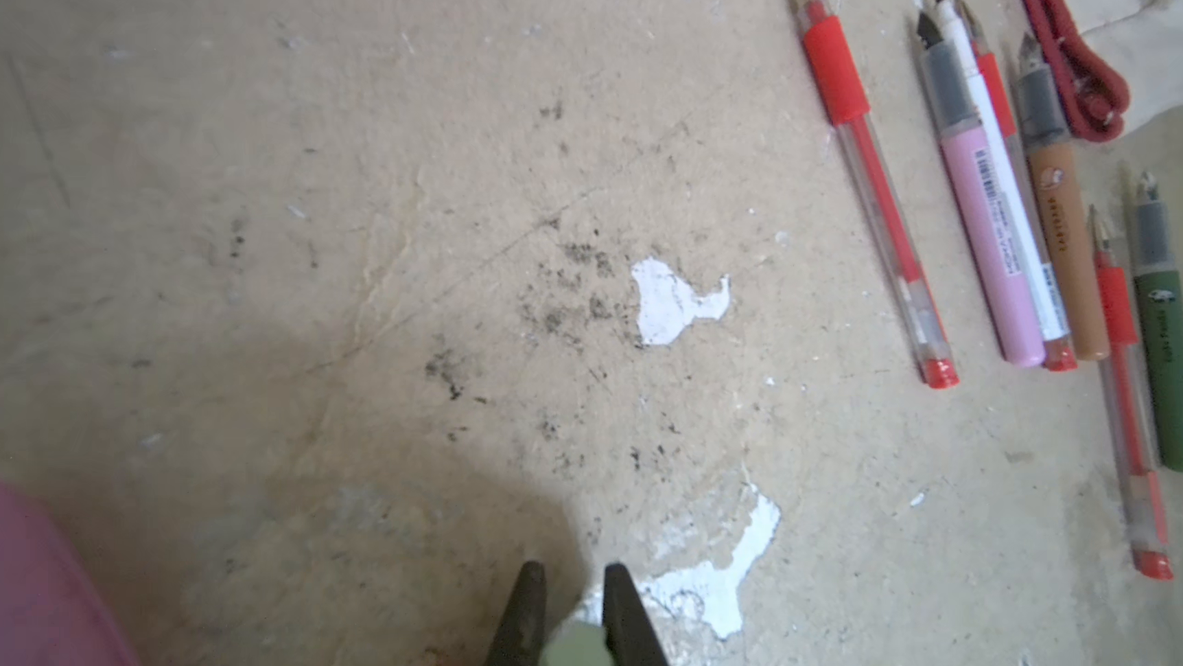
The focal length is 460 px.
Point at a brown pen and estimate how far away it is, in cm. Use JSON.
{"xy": [1048, 142], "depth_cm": 18.3}
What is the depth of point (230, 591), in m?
0.08
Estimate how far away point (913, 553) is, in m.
0.14
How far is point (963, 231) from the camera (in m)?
0.17
